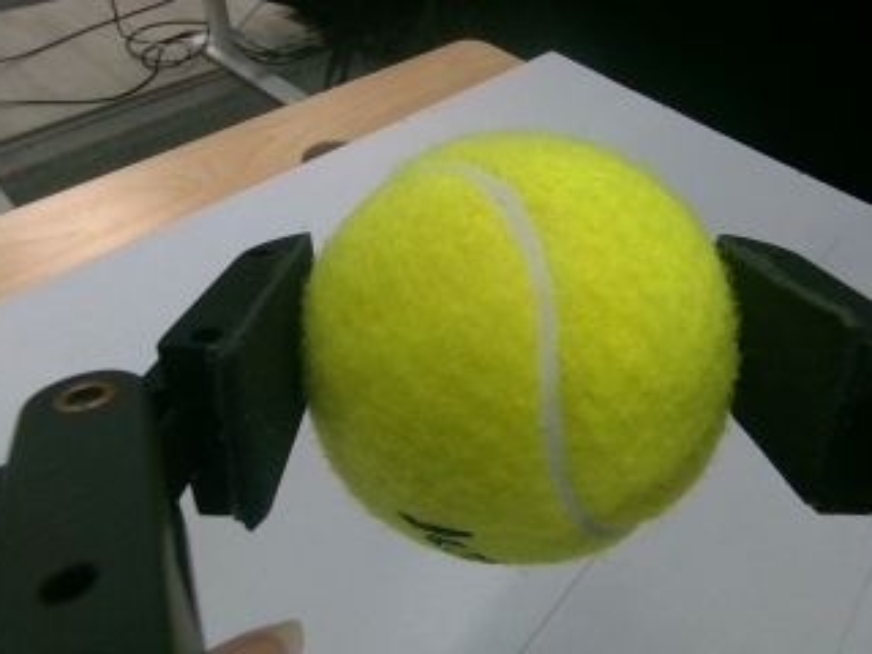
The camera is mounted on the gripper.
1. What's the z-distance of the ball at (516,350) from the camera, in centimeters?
7.5 centimeters
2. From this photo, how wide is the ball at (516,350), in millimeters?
66 millimeters
